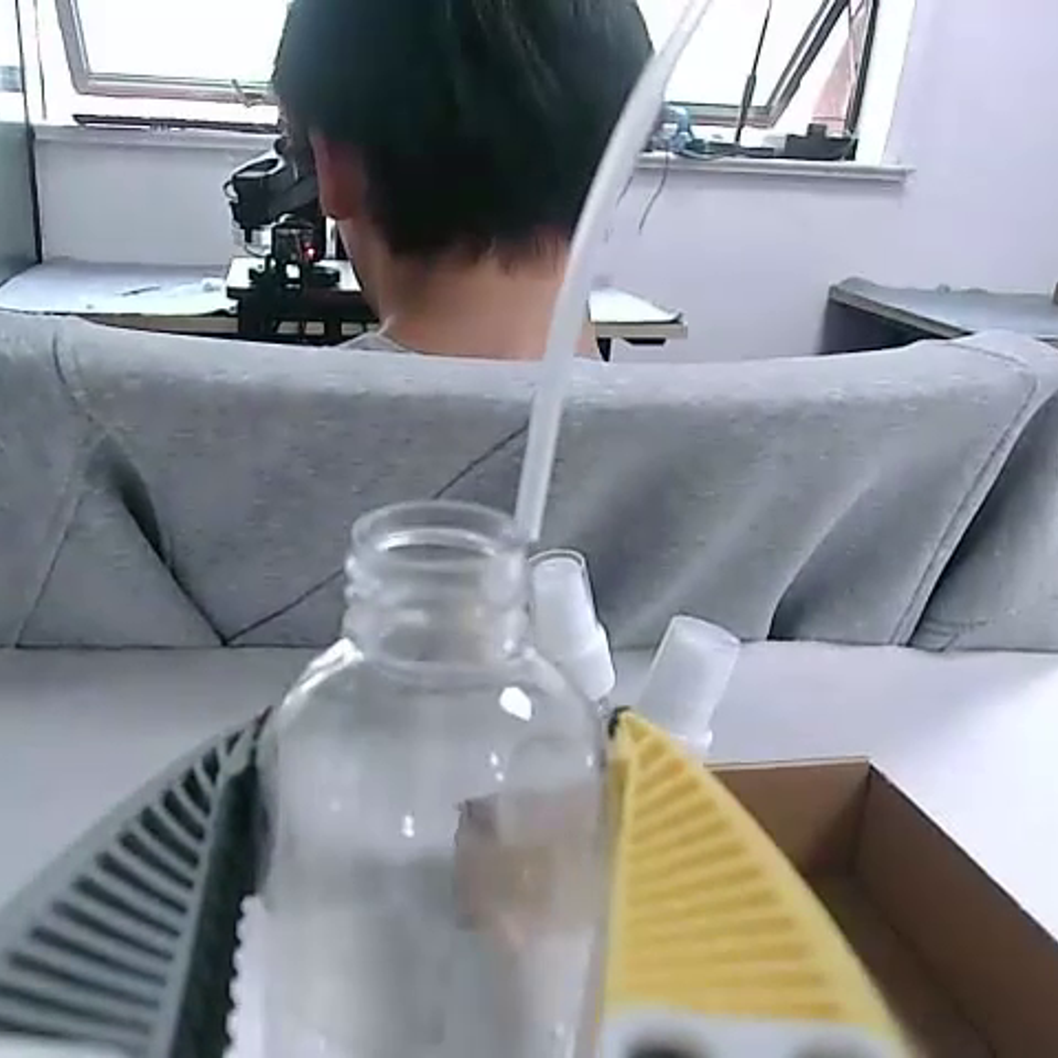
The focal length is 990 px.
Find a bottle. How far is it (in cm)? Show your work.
Position in the image: (435, 759)
Opposite edges: (263, 780), (602, 780)
Size in pixels = 602 − 263 = 339 px
Real size ≈ 4.6 cm
Distance from the camera = focal length × real size / size in pixels = 990 × 4.6 / 339 = 13.4 cm
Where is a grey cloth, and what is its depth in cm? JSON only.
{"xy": [126, 486], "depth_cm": 39.6}
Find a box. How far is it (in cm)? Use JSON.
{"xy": [968, 970], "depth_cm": 31.3}
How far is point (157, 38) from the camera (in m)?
1.915
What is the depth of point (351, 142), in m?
0.488
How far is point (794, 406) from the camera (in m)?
0.385
